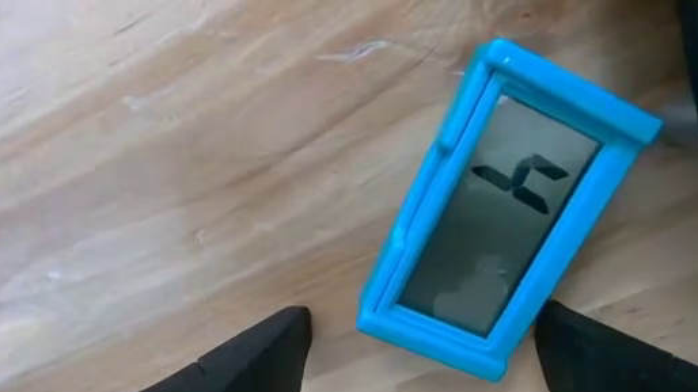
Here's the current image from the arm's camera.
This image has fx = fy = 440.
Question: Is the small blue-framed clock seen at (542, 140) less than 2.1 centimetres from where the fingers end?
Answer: No

